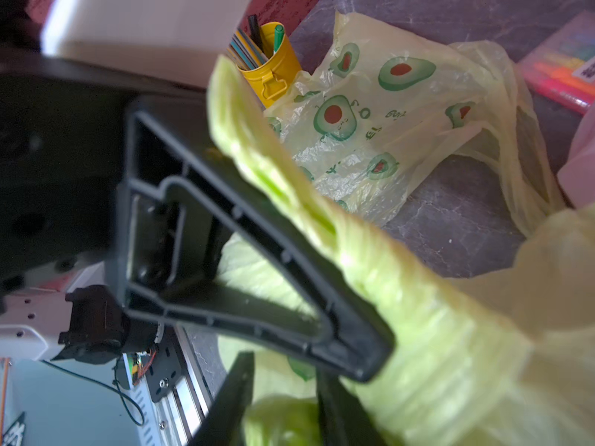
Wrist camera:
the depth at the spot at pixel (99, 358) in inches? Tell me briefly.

It's 12.9 in away.

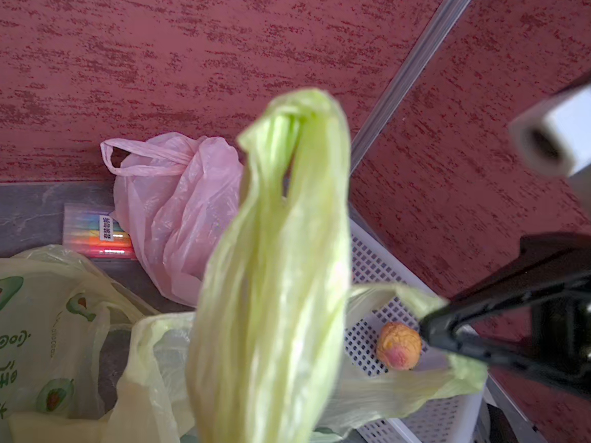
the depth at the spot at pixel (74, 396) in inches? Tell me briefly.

It's 12.6 in away.

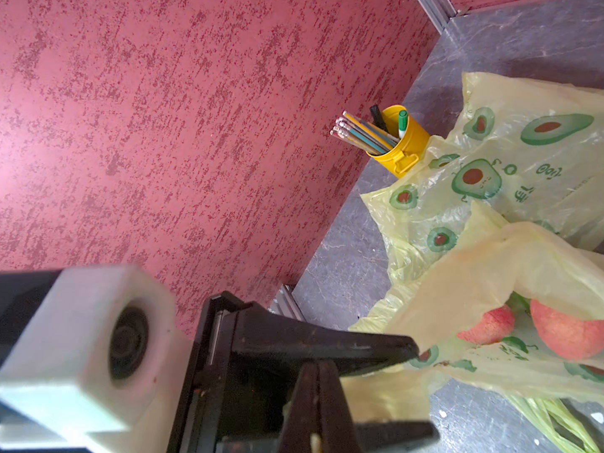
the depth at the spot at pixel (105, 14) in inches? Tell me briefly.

It's 16.8 in away.

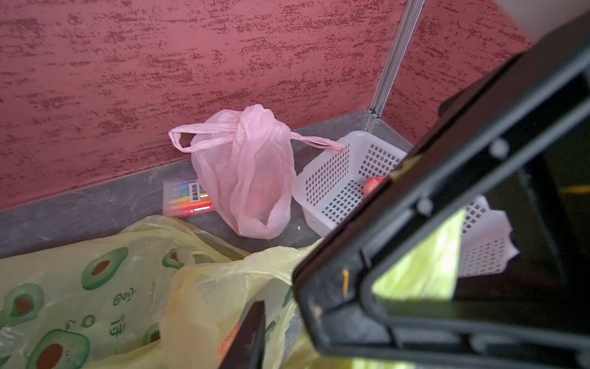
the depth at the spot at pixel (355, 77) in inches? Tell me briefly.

It's 28.7 in away.

